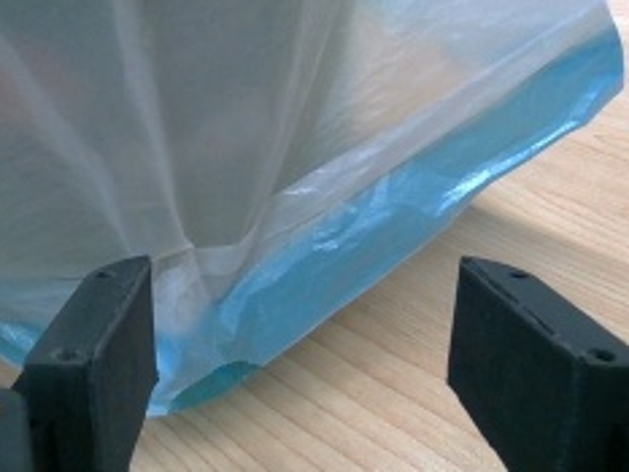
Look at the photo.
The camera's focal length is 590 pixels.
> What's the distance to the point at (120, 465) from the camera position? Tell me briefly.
It's 3.0 inches away.
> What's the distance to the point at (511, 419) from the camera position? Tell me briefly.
It's 3.4 inches away.
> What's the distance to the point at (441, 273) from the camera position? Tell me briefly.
It's 8.7 inches away.
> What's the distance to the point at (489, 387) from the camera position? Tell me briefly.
It's 3.6 inches away.
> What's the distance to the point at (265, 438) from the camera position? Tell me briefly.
It's 6.9 inches away.
